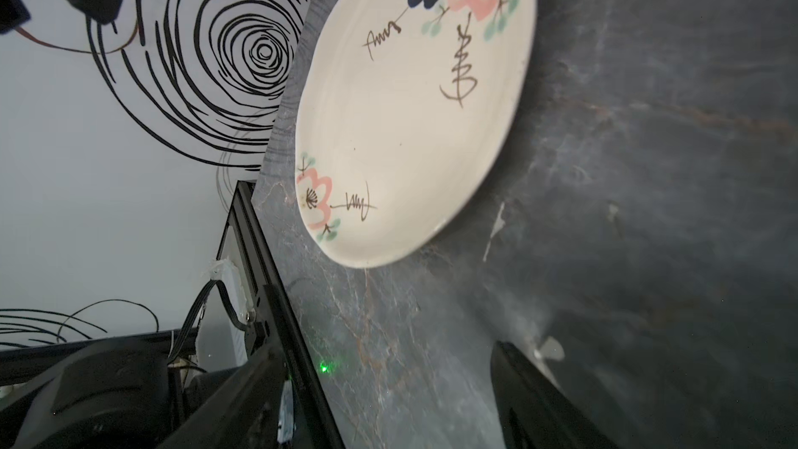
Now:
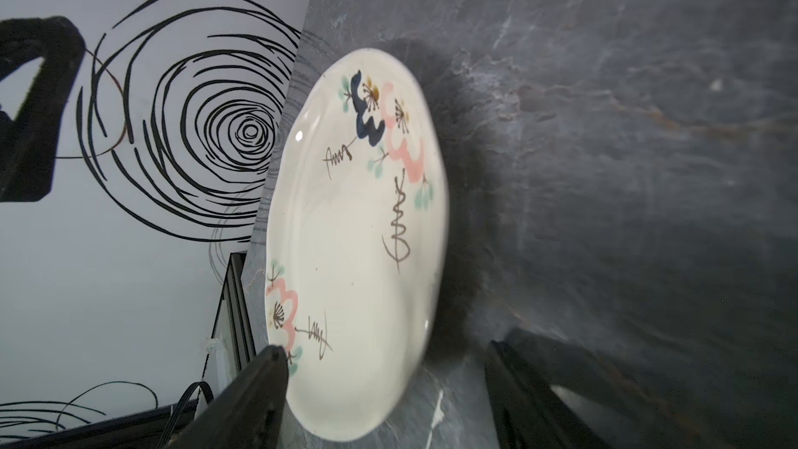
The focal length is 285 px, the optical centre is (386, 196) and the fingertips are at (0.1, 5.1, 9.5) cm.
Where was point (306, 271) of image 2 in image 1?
[341, 155]
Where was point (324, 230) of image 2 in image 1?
[364, 112]
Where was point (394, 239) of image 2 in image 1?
[456, 81]
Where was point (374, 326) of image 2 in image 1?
[430, 167]
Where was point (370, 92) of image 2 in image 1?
out of view
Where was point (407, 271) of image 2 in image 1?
[472, 101]
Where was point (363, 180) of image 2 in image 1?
[415, 45]
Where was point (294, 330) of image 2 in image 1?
[329, 208]
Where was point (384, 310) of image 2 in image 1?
[442, 150]
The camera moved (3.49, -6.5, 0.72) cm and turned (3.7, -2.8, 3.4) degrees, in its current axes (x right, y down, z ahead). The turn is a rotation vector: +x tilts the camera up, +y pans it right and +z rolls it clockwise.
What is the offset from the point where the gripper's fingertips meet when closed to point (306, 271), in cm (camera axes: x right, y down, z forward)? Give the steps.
Match in image 1: (341, 155)
Lens distortion: small, but non-square pixels can throw off triangulation
Depth by eye ≈ 21.1 cm
Right of the camera ≈ -6.0 cm
Down from the camera ≈ 5.2 cm
From the fingertips = (right, down, depth) − fingertips = (-6.0, 5.2, 21.1) − (0.1, 5.1, 9.5) = (-6.1, 0.1, 11.6) cm
Between the fingers? no
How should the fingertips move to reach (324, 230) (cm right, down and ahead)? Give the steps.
Match in image 1: (364, 112)
Lens distortion: small, but non-square pixels can throw off triangulation
Depth by eye ≈ 19.7 cm
Right of the camera ≈ -4.3 cm
Down from the camera ≈ 2.2 cm
From the fingertips = (right, down, depth) − fingertips = (-4.3, 2.2, 19.7) − (0.1, 5.1, 9.5) = (-4.4, -2.9, 10.2) cm
Between the fingers? no
